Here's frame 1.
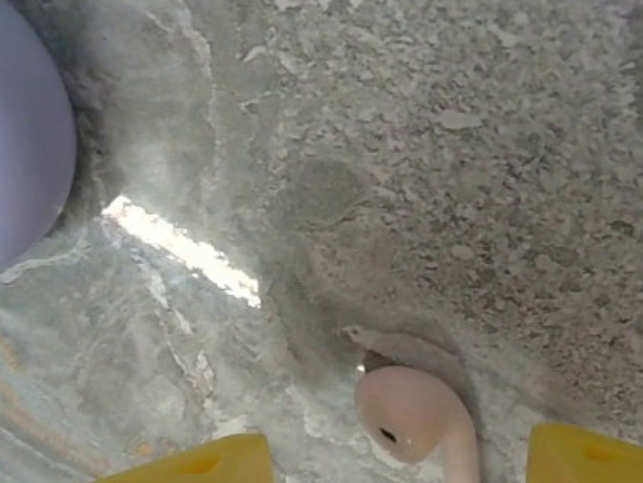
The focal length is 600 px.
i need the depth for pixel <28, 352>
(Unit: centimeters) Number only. 12.0
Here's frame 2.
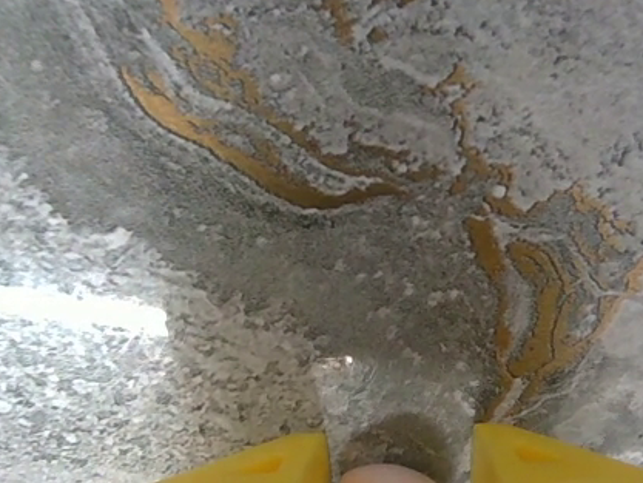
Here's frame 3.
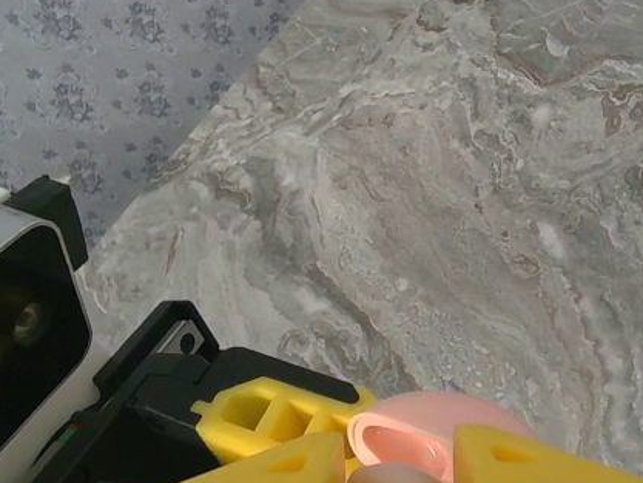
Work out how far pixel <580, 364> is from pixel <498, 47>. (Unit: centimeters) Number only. 29.4
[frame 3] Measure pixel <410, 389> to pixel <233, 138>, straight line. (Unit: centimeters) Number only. 35.7
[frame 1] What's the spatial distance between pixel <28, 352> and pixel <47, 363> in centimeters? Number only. 0.4
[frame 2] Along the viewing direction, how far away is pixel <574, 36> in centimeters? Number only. 6.6
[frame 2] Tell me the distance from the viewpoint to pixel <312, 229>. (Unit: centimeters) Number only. 7.7
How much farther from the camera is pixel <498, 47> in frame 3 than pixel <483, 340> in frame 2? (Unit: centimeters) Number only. 42.9
